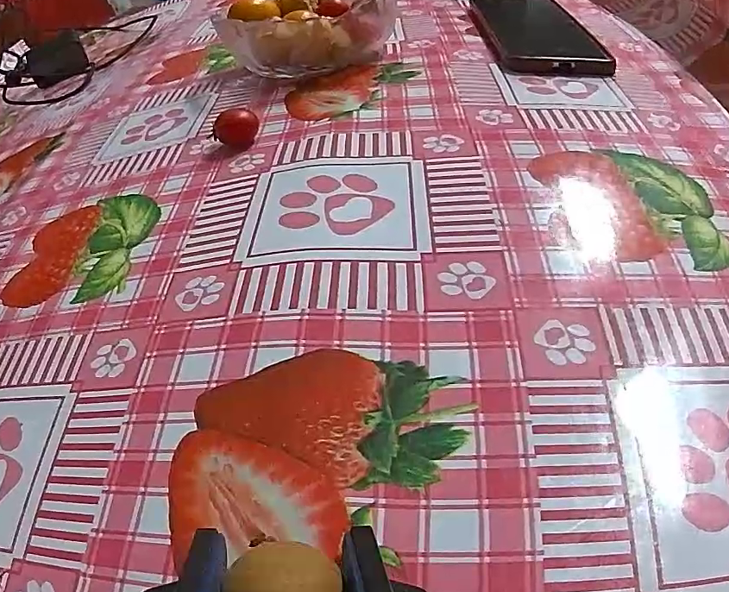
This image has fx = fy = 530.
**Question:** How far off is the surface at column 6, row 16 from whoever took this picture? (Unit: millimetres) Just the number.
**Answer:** 1807

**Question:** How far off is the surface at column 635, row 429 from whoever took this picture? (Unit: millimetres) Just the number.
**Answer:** 133

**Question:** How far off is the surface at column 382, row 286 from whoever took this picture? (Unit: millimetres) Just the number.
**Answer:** 181

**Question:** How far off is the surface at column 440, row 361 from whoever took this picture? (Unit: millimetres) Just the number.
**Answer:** 157

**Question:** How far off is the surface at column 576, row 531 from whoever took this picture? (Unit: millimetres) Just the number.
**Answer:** 116

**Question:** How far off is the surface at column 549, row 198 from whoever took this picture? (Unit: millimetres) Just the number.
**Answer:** 206

